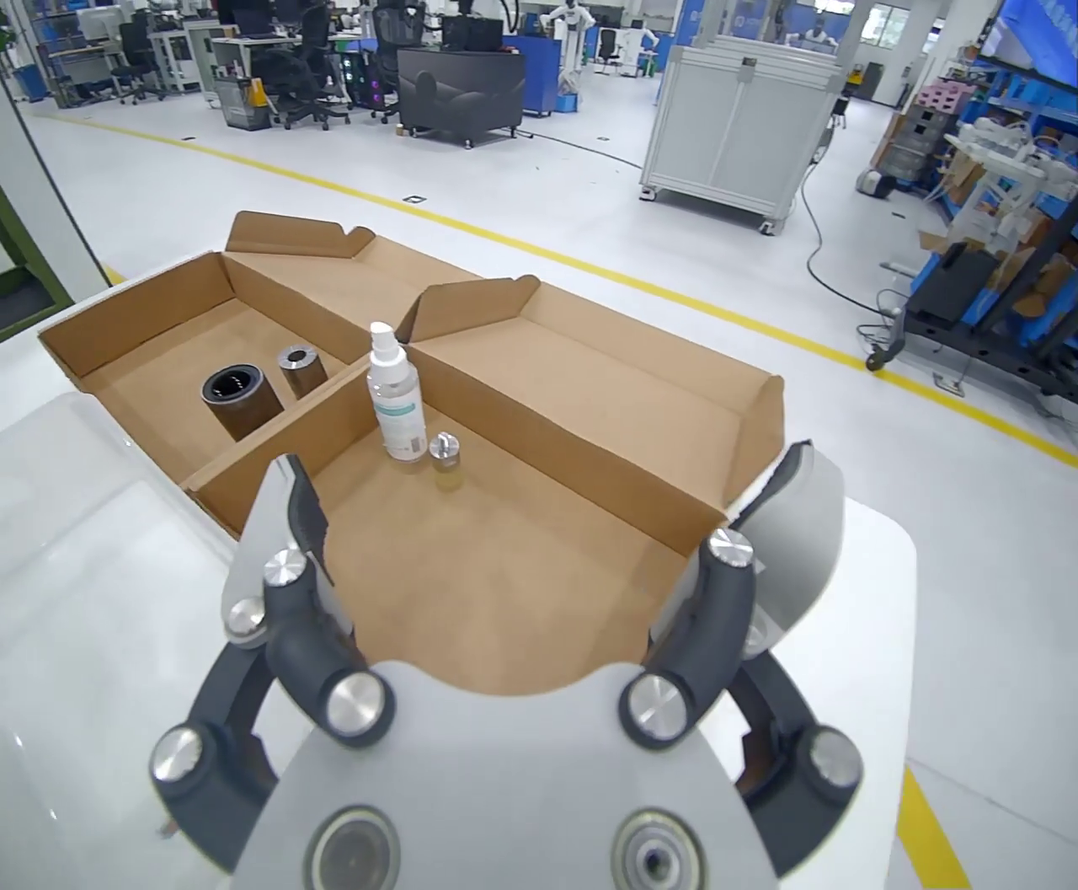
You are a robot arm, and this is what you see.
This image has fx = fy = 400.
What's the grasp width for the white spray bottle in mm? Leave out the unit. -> 38
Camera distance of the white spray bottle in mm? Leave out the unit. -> 308
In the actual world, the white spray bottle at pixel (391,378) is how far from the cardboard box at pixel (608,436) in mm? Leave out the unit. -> 179
